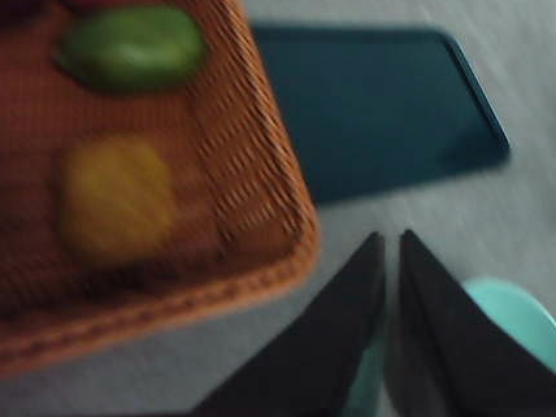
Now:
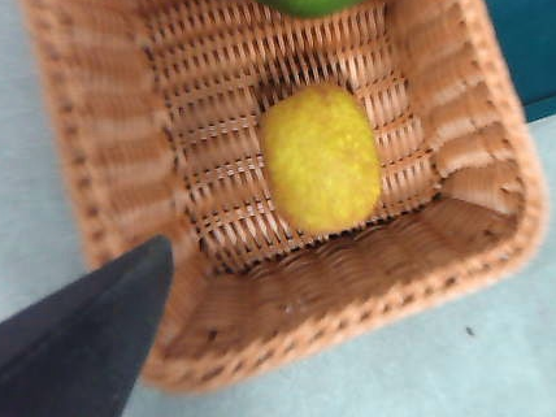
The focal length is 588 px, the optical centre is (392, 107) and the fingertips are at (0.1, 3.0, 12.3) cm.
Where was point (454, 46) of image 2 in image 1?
[245, 120]
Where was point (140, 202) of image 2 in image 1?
out of view
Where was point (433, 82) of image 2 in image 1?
[224, 155]
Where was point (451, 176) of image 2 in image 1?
[235, 237]
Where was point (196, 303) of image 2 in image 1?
out of view
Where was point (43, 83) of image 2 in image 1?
out of view
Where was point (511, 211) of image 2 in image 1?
[288, 242]
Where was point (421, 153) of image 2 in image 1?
[209, 221]
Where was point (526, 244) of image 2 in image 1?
[301, 269]
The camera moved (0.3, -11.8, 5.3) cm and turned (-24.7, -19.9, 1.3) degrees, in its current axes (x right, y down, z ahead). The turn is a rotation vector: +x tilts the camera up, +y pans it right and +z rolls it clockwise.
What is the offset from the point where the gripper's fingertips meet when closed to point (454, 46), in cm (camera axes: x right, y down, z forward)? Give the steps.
Same point in image 1: (245, 120)
Lens distortion: small
Without the rotation = (245, 120) rotated by (24.7, 19.9, -1.3) degrees = (449, -146)
Parallax in y = -146 − 46 = -192 px
Pixels from centre = -146 − 107 = -253 px
Depth = (focal length × move down − pixels from centre × move ahead) / parallax = (588 × (-11.8) − (-253) × 5.3) / (-192) = (-6938.4 − (-1340.9)) / (-192) = -5597.5 / (-192) = 29.2 cm
Right of the camera = (x − centre x) × depth / focal length = (454 − 392) × 29.2 / 588 = 3.1 cm
Down from the camera = (y − centre y) × depth / focal length = (46 − 107) × 29.2 / 588 = -3.0 cm
From the fingertips = (right, down, depth) − fingertips = (3.1, -3.0, 29.2) − (0.1, 3.0, 12.3) = (3.0, -6.0, 16.9) cm
Between the fingers? no
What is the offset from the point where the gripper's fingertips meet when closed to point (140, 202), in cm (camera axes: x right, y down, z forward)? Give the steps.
Same point in image 1: out of view, so can't triangulate
Depth ≈ 26.6 cm
Right of the camera = (x − centre x) × depth / focal length = (140 − 392) × 26.6 / 588 = -11.4 cm
Down from the camera = (y − centre y) × depth / focal length = (202 − 107) × 26.6 / 588 = 4.3 cm
From the fingertips = (right, down, depth) − fingertips = (-11.4, 4.3, 26.6) − (0.1, 3.0, 12.3) = (-11.5, 1.3, 14.3) cm
Between the fingers? no
